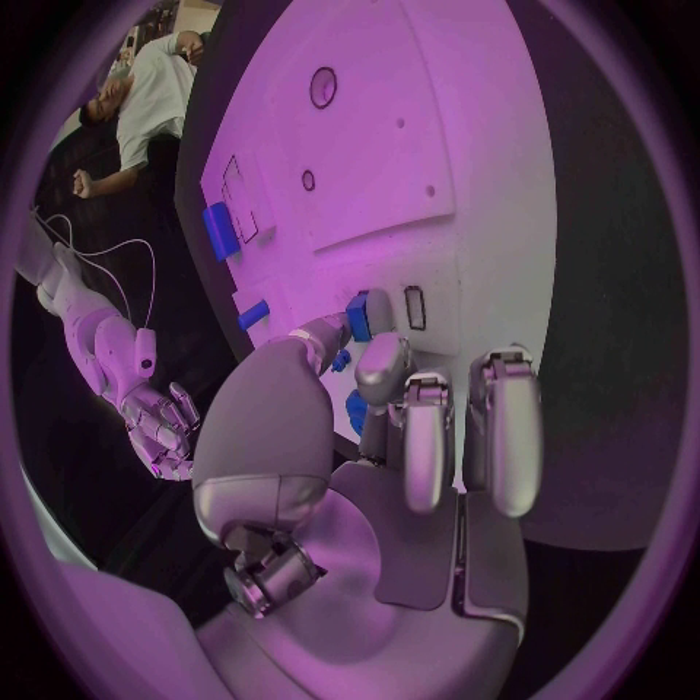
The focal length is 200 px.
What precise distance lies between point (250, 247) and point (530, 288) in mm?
268

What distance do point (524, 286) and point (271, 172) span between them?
0.640ft

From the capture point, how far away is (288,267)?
0.610 feet

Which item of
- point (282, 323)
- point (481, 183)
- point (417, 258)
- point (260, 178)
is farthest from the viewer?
point (282, 323)

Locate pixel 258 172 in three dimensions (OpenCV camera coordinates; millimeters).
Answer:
(-88, -133, 143)

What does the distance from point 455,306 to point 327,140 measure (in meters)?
0.113

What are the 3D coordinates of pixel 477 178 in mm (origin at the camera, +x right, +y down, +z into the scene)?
(59, -66, 70)

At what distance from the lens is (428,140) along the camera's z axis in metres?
0.069

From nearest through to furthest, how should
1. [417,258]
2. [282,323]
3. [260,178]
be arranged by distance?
[417,258] → [260,178] → [282,323]

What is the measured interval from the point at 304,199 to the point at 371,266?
0.217 feet

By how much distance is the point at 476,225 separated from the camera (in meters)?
0.081

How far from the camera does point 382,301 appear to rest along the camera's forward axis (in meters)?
0.125

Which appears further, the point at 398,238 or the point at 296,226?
the point at 296,226

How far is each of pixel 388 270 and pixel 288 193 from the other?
10.2 cm

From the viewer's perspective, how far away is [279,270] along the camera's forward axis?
0.647 ft

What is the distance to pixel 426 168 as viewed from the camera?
7.6 cm

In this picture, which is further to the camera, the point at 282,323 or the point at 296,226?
the point at 282,323

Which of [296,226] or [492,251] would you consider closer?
[492,251]

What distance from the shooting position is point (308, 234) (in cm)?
14.1

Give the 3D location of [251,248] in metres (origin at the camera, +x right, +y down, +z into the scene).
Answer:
(-0.124, -0.101, 0.211)

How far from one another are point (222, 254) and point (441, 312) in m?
0.251

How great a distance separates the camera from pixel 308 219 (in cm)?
13.4

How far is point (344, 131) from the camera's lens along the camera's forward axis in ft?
0.287
